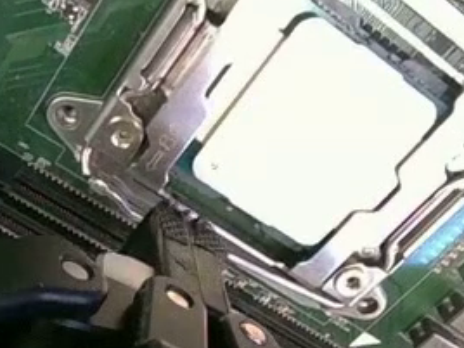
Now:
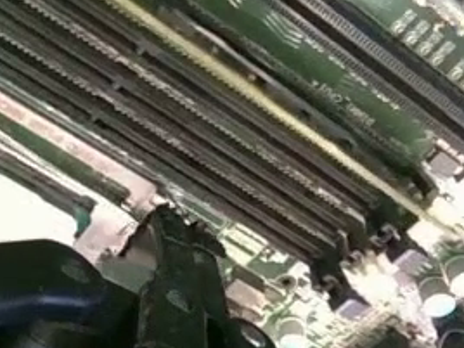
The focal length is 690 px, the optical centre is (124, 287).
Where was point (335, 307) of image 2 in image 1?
out of view
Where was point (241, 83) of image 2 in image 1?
out of view
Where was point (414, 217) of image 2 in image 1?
out of view
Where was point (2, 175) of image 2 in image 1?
[364, 48]
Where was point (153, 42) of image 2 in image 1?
out of view
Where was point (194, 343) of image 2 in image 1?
on the gripper
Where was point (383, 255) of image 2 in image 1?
out of view
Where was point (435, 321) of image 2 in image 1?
out of view
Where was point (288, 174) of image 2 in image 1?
out of view
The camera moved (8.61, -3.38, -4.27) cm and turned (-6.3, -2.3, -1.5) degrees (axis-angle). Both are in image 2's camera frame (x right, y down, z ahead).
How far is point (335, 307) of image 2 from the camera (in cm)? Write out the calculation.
Same point in image 1: out of view, so can't triangulate
Estimated depth ≈ 17.6 cm
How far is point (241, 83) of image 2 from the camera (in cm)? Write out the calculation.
Same point in image 1: out of view, so can't triangulate
Estimated depth ≈ 15.5 cm
